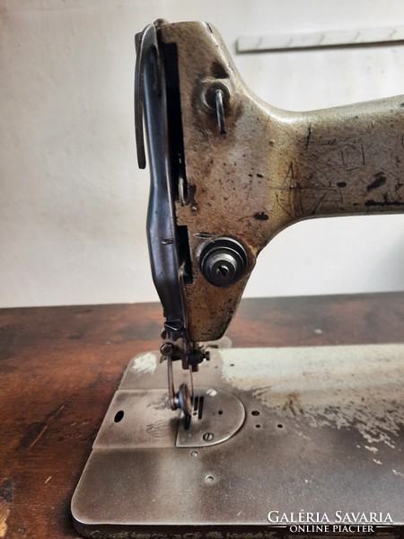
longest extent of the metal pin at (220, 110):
1.1 in.
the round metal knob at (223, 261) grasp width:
1.2 in.
